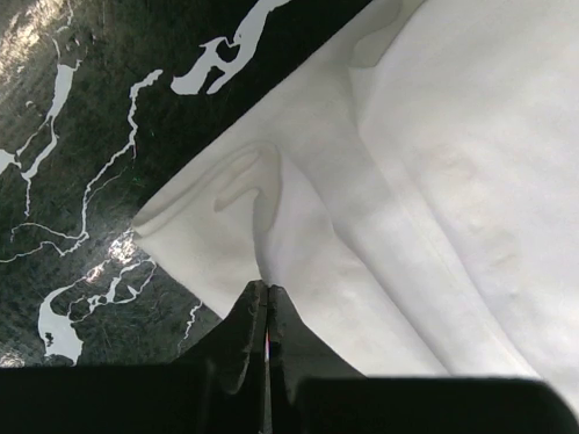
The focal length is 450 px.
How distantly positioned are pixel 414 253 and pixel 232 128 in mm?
90

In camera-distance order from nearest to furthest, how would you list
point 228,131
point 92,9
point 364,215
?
point 92,9, point 228,131, point 364,215

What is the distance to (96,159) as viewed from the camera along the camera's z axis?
0.15 metres

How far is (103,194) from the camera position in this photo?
6.09 inches

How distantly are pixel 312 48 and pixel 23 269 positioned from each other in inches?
5.02

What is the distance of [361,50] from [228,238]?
80mm

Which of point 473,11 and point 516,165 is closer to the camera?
point 473,11

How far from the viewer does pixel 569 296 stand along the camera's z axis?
0.698 ft

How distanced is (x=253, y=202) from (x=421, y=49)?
79mm

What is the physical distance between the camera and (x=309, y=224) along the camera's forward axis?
0.17 m

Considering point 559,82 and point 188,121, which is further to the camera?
point 559,82

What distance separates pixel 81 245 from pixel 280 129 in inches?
3.24

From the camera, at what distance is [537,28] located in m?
0.17

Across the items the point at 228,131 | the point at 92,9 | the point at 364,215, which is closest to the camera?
the point at 92,9

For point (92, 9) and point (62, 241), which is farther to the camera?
point (62, 241)

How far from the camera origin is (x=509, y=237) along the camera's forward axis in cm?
19.6

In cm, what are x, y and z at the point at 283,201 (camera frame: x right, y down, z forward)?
(-0.2, -0.6, 16.8)

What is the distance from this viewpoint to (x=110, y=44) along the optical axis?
0.455 ft

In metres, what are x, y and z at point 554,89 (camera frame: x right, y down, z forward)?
(0.100, -0.048, 0.176)

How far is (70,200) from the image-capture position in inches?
6.02

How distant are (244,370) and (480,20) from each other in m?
0.15

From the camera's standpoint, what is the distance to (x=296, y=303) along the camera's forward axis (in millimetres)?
179

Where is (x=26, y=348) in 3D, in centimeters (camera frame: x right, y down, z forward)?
(-10.3, 5.1, 16.9)
